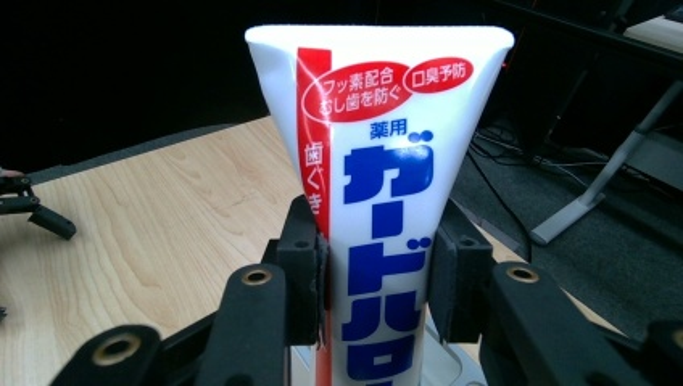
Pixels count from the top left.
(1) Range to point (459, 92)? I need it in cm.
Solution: Along the camera's viewing axis, point (459, 92) is 7 cm out.
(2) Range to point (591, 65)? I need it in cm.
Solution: Along the camera's viewing axis, point (591, 65) is 158 cm out.
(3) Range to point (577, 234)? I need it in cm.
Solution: Along the camera's viewing axis, point (577, 234) is 142 cm out.
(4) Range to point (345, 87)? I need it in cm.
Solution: Along the camera's viewing axis, point (345, 87) is 7 cm out.
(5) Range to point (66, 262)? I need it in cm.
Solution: Along the camera's viewing axis, point (66, 262) is 35 cm out.
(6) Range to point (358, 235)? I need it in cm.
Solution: Along the camera's viewing axis, point (358, 235) is 8 cm out.
